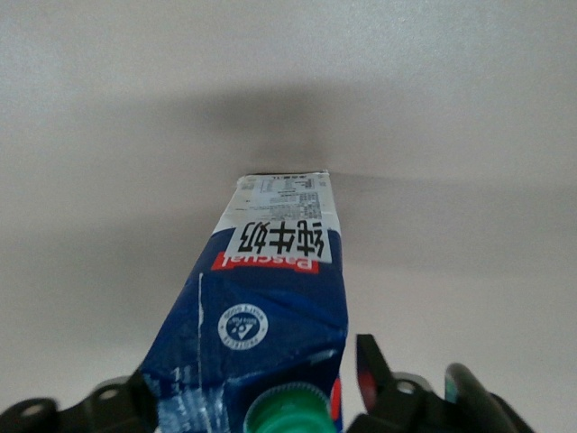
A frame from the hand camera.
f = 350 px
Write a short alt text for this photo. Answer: A blue and white carton with a green cap sits between black gripper parts against a plain pale surface.
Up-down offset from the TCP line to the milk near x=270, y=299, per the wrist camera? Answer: up 35 millimeters
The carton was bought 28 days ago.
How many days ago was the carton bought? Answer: The carton was bought 28 days ago.
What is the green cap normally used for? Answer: Closing the container's opening
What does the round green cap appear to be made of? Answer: Plastic
